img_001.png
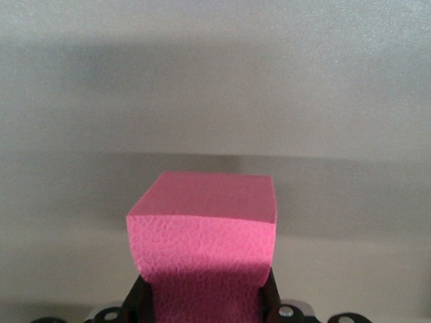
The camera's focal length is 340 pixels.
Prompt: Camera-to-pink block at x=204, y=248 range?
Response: 127 mm

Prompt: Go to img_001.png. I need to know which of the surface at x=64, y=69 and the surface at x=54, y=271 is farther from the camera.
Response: The surface at x=54, y=271

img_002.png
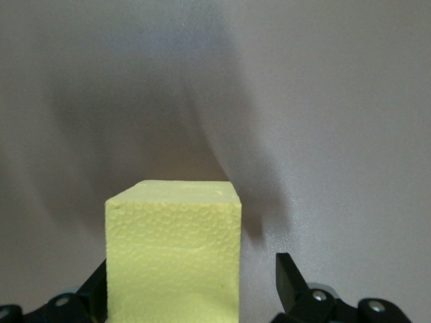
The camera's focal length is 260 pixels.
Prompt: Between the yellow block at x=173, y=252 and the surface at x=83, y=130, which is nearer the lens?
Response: The yellow block at x=173, y=252

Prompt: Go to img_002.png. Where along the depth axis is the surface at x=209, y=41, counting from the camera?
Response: 164 mm

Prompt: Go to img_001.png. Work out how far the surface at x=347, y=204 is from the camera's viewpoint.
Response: 234 mm

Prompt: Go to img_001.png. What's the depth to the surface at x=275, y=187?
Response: 235 mm

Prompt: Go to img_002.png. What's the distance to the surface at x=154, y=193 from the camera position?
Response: 123 mm

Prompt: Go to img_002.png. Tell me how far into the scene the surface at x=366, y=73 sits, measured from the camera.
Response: 166 mm

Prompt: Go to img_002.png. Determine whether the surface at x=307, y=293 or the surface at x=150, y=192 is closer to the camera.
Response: The surface at x=307, y=293

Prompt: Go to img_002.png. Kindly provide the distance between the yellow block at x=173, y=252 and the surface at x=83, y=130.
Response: 109 mm

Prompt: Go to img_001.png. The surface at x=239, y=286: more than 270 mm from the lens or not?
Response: No

